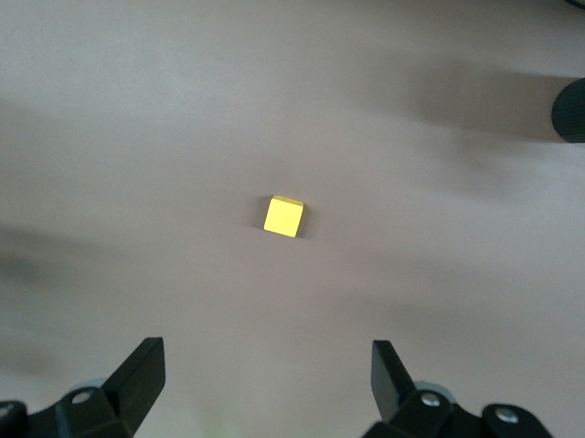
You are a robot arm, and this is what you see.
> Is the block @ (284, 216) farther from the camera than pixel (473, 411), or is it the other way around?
pixel (473, 411)
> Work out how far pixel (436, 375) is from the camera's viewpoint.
Somewhere near 62.8 centimetres.
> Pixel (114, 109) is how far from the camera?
Looks like 56.2 centimetres.
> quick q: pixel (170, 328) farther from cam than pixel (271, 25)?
Yes.
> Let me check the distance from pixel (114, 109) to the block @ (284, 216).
They're about 32.4 centimetres apart.
